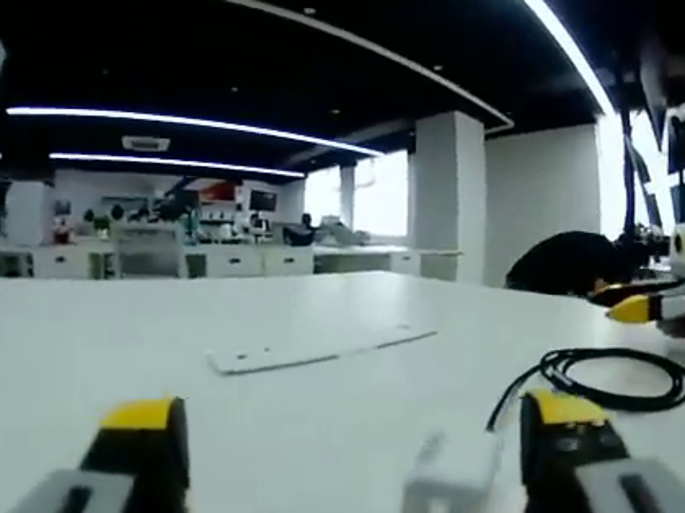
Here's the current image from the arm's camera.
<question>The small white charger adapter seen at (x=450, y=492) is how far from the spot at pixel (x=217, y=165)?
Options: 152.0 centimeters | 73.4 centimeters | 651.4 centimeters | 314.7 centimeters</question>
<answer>651.4 centimeters</answer>
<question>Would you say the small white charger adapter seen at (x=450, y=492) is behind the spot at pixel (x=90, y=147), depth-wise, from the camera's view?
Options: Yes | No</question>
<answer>No</answer>
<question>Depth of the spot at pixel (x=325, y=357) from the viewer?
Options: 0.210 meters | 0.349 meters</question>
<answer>0.349 meters</answer>
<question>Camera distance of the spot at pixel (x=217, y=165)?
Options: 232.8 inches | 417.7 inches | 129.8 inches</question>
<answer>232.8 inches</answer>
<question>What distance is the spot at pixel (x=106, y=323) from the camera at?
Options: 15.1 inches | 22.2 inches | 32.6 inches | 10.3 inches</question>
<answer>15.1 inches</answer>
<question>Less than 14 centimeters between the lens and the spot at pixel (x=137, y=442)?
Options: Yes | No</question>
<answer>Yes</answer>
